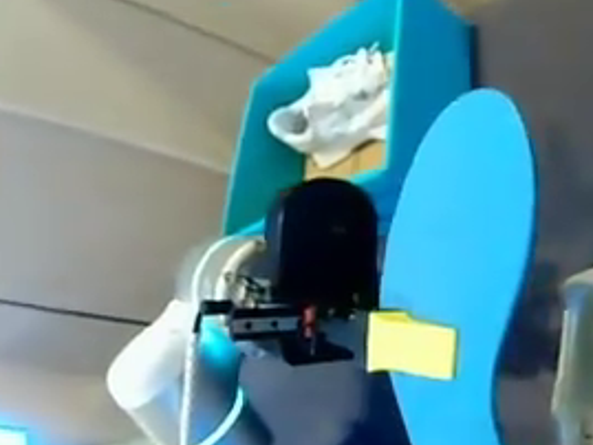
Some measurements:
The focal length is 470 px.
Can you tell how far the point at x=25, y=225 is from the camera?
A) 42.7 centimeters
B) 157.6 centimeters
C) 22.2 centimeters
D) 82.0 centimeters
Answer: B
